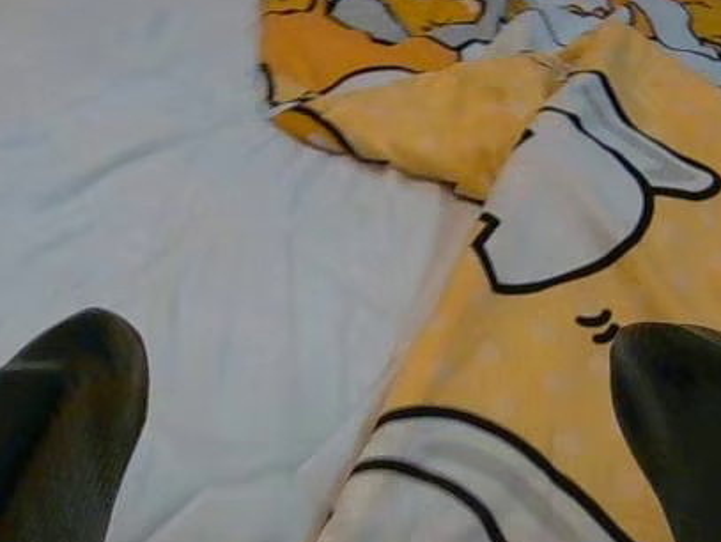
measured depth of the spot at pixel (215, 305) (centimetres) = 33.2
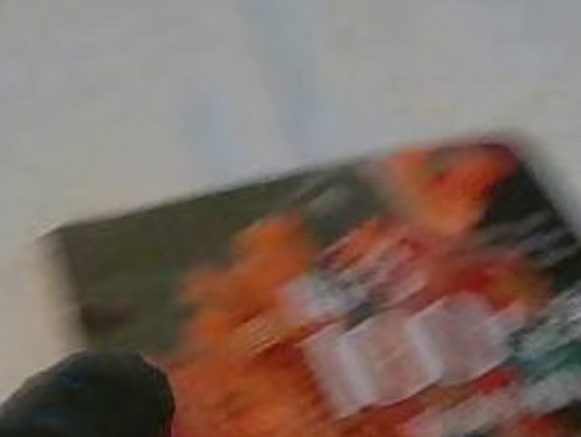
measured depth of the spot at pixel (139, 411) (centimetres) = 9.2
